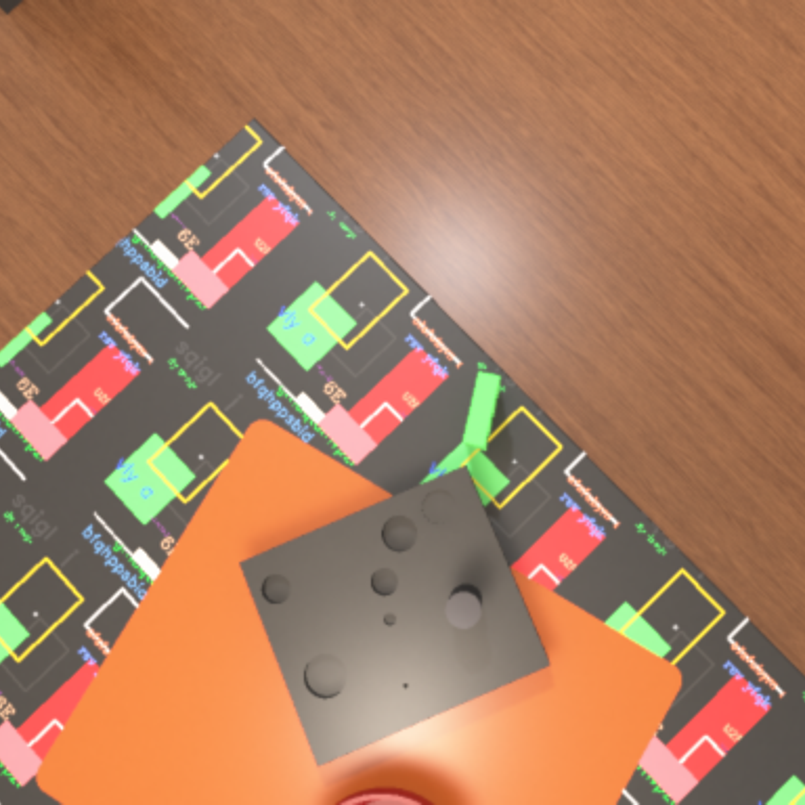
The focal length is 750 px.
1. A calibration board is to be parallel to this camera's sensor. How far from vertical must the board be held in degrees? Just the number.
81
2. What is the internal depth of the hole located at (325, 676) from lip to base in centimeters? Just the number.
0.8
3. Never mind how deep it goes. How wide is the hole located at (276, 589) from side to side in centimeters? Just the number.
2.5
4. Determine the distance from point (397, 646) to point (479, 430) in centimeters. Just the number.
19.4
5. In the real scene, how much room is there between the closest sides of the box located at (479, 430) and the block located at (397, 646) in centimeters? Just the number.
1.6
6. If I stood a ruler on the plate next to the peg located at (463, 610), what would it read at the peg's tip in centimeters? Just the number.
4.6
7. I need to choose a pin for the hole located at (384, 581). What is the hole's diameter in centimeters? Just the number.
2.3
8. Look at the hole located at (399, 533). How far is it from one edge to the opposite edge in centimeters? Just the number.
3.0
